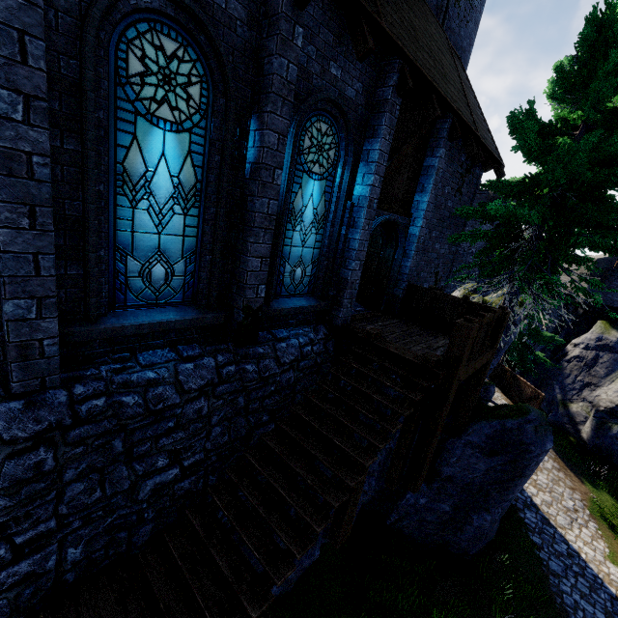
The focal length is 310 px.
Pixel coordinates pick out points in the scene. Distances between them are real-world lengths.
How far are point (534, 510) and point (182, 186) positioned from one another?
1842 centimetres

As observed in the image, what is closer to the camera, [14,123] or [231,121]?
[14,123]

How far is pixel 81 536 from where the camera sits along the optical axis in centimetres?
424

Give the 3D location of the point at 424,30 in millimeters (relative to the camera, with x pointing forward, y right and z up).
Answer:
(8008, 2990, 7220)

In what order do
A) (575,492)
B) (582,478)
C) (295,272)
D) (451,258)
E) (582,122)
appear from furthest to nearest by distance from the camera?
(582,478) → (575,492) → (451,258) → (582,122) → (295,272)

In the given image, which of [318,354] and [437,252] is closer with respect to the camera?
[318,354]

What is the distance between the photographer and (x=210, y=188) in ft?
15.6

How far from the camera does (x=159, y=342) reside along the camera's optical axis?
16.3 feet

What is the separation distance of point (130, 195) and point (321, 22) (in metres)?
4.33

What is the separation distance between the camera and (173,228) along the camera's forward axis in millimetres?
4629

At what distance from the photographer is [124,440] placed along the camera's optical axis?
14.4 ft

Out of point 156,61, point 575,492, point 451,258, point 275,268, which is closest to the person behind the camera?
point 156,61

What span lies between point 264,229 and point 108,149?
2.29 meters

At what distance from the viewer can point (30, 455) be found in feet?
11.8

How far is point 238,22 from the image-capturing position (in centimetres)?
430

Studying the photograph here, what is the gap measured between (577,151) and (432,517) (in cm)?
1124

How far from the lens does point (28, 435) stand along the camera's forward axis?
3.55m

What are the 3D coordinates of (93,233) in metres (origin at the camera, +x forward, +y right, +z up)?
(3.79, -2.65, 0.93)

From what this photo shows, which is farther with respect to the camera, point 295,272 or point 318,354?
point 318,354

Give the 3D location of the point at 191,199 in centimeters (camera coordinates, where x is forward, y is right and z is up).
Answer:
(468, -178, 166)

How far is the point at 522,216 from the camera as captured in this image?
8172 millimetres

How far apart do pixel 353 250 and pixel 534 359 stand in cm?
2644

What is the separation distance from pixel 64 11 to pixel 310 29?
11.7ft
